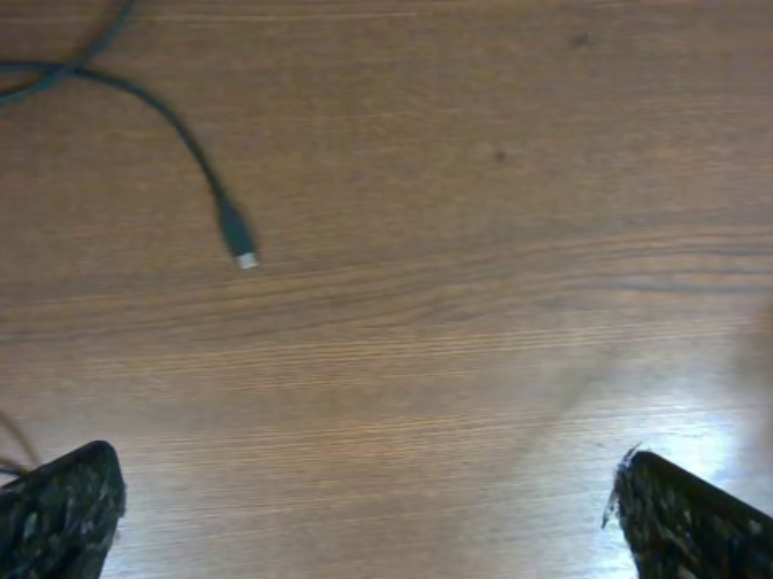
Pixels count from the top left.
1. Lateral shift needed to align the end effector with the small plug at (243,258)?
left by 0.076 m
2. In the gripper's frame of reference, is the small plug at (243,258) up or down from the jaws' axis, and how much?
down by 0.038 m
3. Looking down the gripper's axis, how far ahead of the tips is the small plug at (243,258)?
0.195 m
